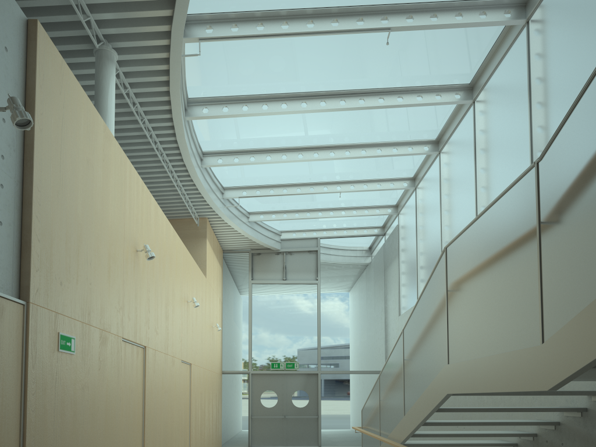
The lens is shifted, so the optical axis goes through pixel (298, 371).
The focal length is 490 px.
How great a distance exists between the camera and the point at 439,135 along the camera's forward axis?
9.14 meters

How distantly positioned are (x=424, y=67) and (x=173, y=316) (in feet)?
17.2

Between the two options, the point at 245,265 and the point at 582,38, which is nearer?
the point at 582,38

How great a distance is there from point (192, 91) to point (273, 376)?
26.9 ft

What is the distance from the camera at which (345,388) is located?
14231 millimetres

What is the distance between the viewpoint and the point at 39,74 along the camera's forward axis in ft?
11.8

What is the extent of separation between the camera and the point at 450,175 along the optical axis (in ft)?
28.9

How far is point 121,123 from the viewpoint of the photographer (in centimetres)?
717

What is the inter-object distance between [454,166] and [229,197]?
4869 mm

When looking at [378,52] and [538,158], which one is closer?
[538,158]

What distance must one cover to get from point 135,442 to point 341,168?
7280 mm

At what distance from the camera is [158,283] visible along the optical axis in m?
7.00

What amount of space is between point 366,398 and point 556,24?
999 cm

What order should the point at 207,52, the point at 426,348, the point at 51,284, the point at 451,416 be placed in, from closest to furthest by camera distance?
1. the point at 51,284
2. the point at 426,348
3. the point at 207,52
4. the point at 451,416

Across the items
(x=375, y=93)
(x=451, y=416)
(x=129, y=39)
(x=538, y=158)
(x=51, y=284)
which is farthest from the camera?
(x=451, y=416)

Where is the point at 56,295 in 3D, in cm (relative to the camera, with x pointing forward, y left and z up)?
(387, 189, 59)

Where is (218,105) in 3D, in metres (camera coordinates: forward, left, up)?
(7.58, 1.22, 4.08)

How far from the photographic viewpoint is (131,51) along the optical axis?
5669 millimetres

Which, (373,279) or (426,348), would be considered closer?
(426,348)

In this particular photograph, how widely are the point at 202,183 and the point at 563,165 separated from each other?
7.96m

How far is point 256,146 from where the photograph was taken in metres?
9.14

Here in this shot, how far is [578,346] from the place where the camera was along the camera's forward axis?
2281mm

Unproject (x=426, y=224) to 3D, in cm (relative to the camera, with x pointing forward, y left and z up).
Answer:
(1029, -267, 305)
